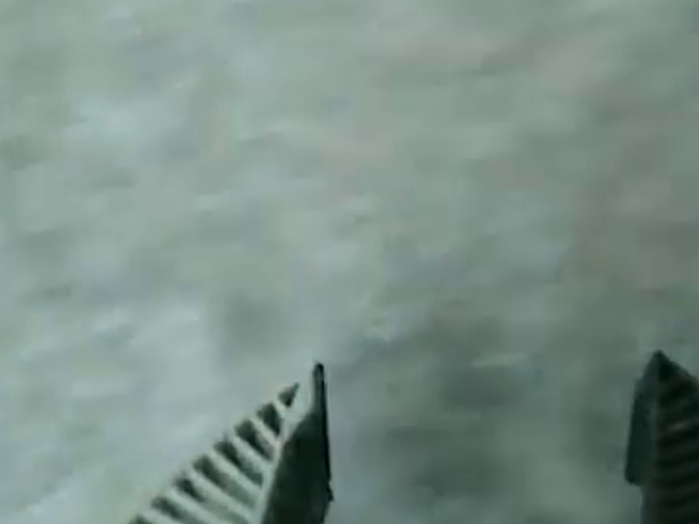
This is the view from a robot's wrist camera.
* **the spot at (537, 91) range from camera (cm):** 16
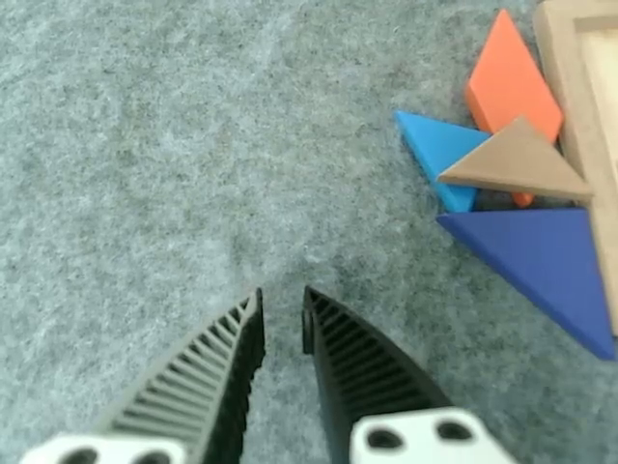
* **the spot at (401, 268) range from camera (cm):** 15
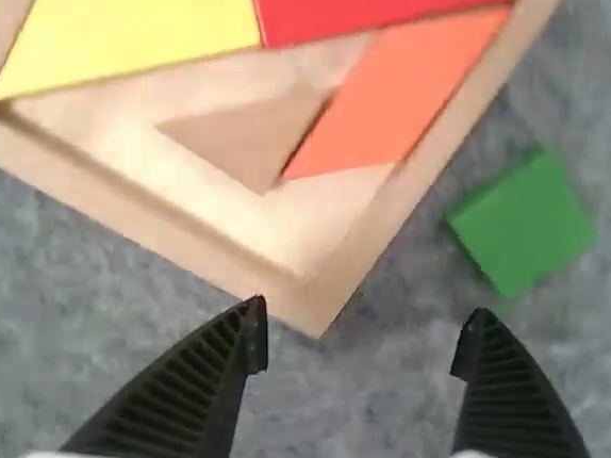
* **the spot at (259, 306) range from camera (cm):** 12
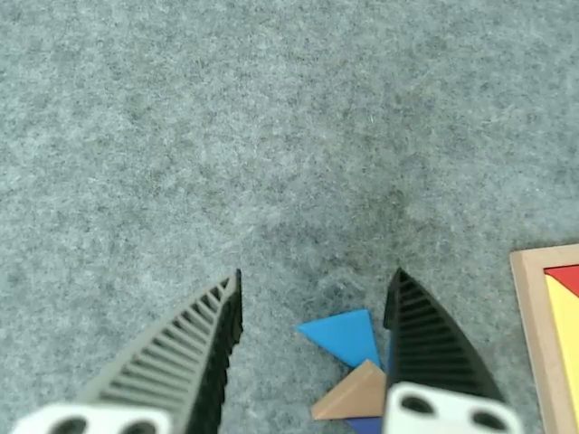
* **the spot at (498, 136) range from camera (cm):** 21
